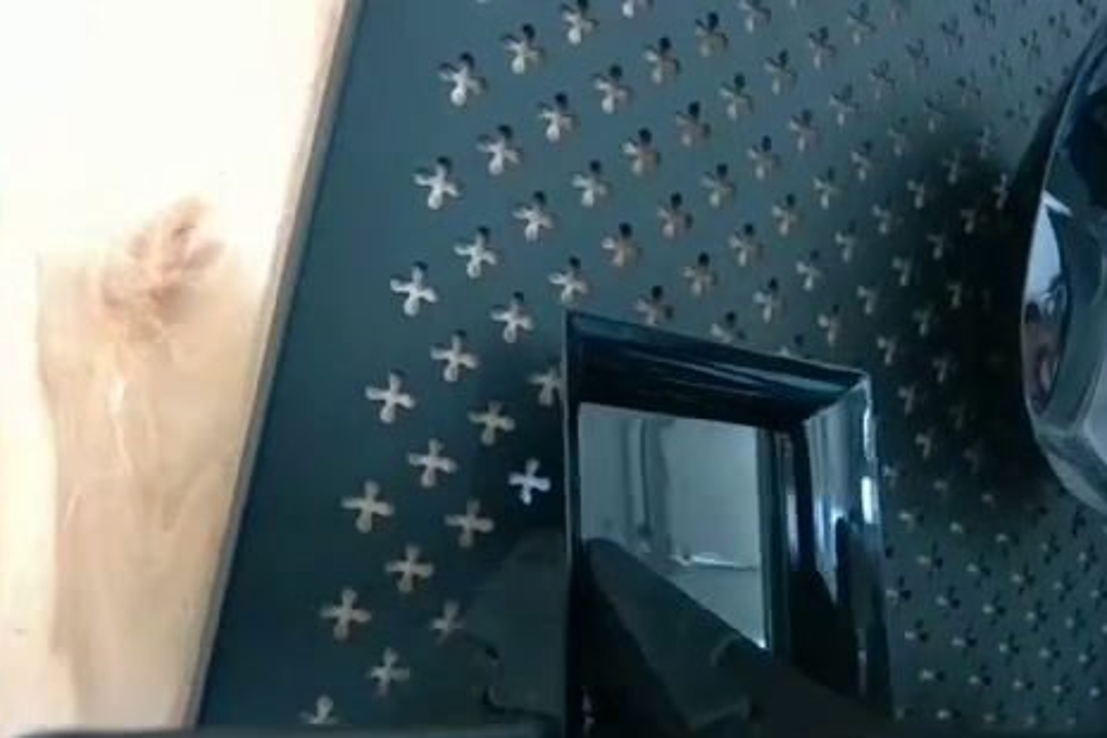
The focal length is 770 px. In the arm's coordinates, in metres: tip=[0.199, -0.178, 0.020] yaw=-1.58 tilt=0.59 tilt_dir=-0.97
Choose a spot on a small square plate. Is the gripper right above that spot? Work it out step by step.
Small square plate: at (710, 486)
Where the gripper would land: (531, 553)
Offset right in the image ≈ 0.033 m
Offset up in the image ≈ 0.009 m
Image right, in the arm's axes = (cos(yaw), sin(yaw)) = (cos(-1.58), sin(-1.58)) = (-0.009, -1.000)
Image up, in the arm's axes = (-sin(yaw), cos(yaw)) = (1.000, -0.009)
Move = offset right × image right + offset up × image up = 0.033 × (-0.009, -1.000) + 0.009 × (1.000, -0.009) = (0.009, -0.033) m
New position = tip + move = (0.199, -0.178) + (0.009, -0.033) = (0.208, -0.211) m
Distance to move = √(0.009² + (-0.033)²) = 0.034 m
Lined up (within 0.02 m)? 0.034 ≥ 0.02, so no
